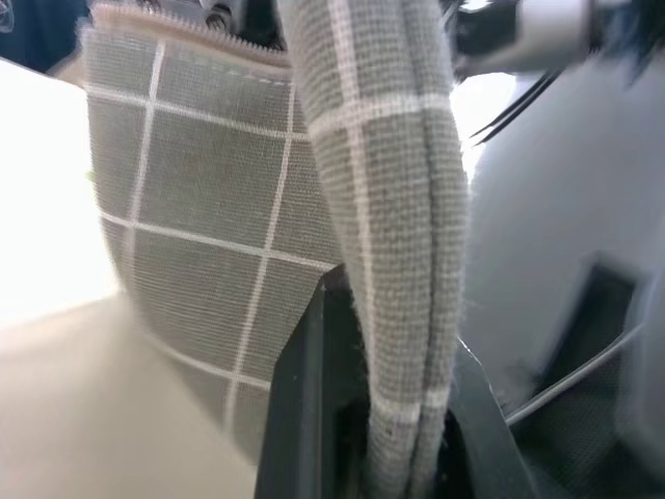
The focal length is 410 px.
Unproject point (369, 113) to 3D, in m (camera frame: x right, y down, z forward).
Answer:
(0.005, -0.019, 0.055)

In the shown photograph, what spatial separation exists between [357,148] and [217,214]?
0.06 meters

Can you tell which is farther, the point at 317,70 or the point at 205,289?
the point at 205,289

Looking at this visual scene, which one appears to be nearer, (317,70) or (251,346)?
(317,70)

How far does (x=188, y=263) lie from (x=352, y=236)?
6.5 cm

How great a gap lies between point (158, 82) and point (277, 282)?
0.06m

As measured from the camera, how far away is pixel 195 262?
110 millimetres

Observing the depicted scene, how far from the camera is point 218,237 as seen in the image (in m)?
0.11

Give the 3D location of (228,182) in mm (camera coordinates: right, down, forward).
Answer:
(-27, -18, 108)

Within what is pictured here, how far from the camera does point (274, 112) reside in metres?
0.10

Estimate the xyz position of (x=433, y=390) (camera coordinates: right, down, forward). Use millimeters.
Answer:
(14, 19, 56)

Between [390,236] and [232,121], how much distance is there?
0.07 metres

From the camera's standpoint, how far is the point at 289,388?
6.2 cm

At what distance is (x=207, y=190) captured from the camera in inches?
4.29

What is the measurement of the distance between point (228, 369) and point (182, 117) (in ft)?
0.22

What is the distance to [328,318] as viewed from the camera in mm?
69

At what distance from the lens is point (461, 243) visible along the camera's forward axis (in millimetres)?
57

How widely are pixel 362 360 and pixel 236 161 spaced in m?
0.07

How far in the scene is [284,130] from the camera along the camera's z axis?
4.06 inches

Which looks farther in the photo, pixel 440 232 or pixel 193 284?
pixel 193 284

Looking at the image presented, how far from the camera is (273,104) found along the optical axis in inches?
4.06
